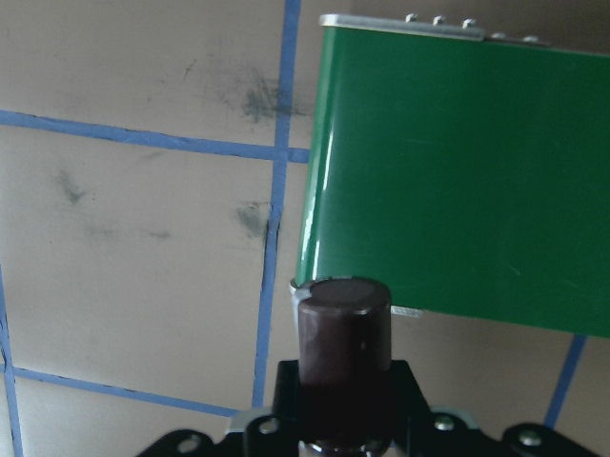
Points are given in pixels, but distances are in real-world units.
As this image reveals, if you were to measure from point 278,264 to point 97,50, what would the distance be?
203 mm

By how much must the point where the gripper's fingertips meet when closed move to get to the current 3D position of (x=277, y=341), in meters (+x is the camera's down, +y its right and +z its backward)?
(0.036, -0.038, -0.207)

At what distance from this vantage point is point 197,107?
31.7 centimetres

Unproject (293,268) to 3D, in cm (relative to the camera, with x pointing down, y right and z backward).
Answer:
(3.2, -1.3, -34.5)

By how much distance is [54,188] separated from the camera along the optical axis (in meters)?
0.35

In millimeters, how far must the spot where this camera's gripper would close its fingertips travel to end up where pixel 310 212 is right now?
118

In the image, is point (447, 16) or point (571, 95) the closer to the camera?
point (571, 95)

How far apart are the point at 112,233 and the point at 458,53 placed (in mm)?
287

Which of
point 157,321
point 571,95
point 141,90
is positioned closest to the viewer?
point 571,95

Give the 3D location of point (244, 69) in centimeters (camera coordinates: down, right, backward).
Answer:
(-10.9, -4.5, -30.5)

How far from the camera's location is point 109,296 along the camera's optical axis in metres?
0.38

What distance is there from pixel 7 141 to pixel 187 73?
0.16 m

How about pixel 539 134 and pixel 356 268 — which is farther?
pixel 356 268

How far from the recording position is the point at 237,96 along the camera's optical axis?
1.020ft

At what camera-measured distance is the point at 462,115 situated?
23.0 cm

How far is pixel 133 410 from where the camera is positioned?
16.17 inches

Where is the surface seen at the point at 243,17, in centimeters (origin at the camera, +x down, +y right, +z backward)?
(-14.1, -4.4, -29.5)

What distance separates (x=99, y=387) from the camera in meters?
0.41

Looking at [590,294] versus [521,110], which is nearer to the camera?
[521,110]

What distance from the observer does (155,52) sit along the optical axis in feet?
1.02

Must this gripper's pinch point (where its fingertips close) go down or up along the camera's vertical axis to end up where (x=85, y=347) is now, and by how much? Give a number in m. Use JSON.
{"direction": "down", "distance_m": 0.050}

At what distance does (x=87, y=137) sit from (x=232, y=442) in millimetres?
295

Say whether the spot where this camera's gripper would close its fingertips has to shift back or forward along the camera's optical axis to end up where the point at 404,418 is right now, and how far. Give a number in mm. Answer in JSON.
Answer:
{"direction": "back", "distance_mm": 36}

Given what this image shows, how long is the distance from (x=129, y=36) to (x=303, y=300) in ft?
0.87

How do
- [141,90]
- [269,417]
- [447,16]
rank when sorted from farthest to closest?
[141,90], [447,16], [269,417]

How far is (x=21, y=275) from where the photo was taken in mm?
382
